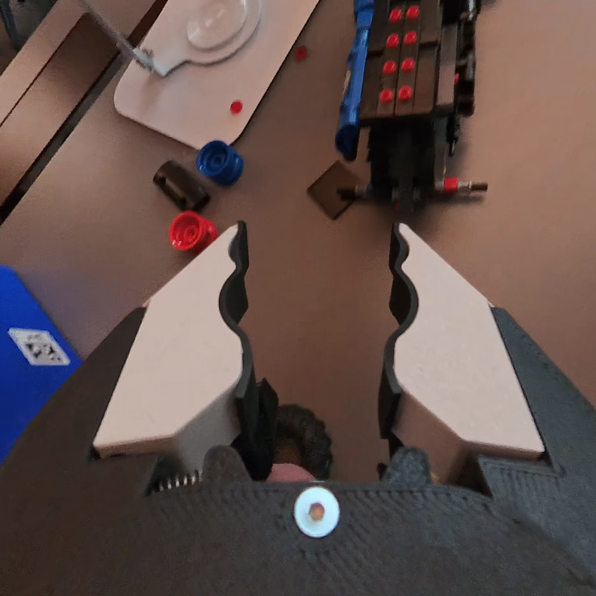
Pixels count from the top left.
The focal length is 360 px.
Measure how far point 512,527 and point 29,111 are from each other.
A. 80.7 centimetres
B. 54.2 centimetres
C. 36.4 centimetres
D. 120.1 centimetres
B. 54.2 centimetres
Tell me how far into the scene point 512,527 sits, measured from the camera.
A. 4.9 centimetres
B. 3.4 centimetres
A. 4.9 centimetres
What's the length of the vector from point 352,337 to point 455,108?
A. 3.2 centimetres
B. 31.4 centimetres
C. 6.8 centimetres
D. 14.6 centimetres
D. 14.6 centimetres
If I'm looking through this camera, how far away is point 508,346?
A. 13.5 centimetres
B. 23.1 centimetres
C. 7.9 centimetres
C. 7.9 centimetres
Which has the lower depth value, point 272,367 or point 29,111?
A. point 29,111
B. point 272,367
B. point 272,367
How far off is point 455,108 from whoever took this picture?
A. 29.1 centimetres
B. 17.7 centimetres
B. 17.7 centimetres
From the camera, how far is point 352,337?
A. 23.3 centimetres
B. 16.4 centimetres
A. 23.3 centimetres
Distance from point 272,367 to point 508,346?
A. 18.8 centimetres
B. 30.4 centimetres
A. 18.8 centimetres
